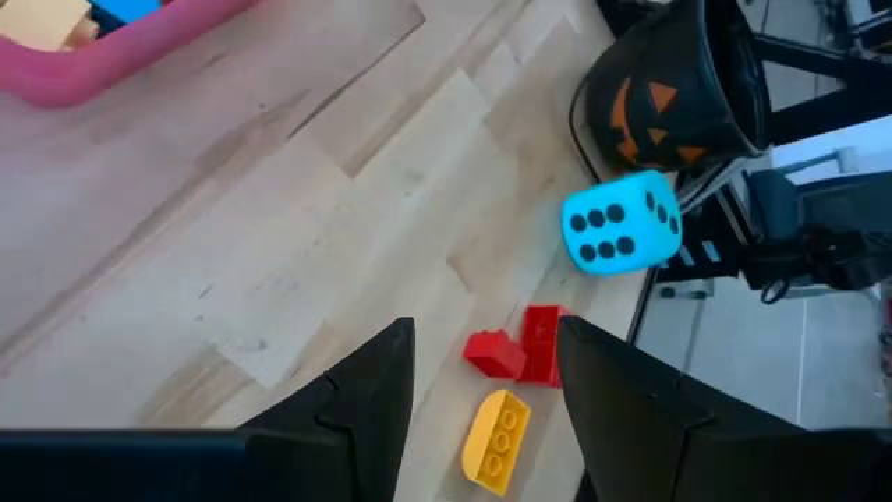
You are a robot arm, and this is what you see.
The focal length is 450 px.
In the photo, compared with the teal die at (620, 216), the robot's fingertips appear lower.
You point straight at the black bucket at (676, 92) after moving 190 mm right and 55 mm up.
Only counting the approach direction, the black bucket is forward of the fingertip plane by 329 mm.
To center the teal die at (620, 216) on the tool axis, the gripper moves 134 mm right and 45 mm down.
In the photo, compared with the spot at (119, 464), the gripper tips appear higher.
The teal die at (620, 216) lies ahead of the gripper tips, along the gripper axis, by 276 mm.
